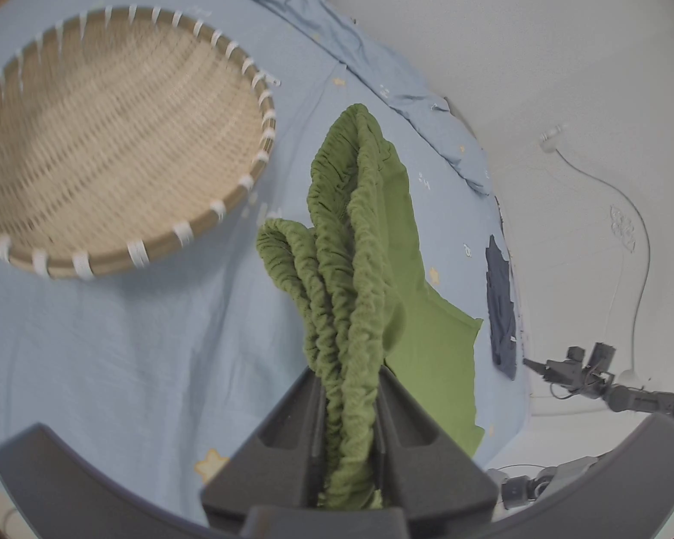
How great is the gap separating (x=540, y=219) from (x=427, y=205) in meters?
0.850

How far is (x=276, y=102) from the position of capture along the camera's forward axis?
26.9 centimetres

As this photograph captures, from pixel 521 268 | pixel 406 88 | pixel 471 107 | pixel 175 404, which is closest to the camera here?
pixel 175 404

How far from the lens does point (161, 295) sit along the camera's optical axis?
153mm

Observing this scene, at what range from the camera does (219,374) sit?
0.550 feet

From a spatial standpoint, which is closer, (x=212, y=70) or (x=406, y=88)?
(x=212, y=70)

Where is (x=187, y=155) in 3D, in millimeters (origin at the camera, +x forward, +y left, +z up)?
(177, 148, 107)

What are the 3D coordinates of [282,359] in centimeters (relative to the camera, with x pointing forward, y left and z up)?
(20.4, 5.2, -8.6)

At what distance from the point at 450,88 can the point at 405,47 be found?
425 mm

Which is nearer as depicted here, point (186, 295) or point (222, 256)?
point (186, 295)

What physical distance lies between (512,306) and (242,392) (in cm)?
88.5

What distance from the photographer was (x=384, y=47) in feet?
1.718

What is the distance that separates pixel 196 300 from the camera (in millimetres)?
170

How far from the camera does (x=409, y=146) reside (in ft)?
1.642

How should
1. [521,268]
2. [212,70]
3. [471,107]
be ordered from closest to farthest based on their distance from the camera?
[212,70] → [521,268] → [471,107]

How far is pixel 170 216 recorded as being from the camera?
0.516 feet

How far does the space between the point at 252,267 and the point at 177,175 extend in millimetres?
113

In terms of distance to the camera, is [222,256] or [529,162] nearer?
[222,256]

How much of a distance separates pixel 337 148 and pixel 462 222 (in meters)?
0.614

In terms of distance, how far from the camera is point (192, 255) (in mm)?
174

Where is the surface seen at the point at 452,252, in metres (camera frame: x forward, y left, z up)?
(0.485, -0.271, 0.037)

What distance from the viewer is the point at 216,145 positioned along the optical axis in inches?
7.52
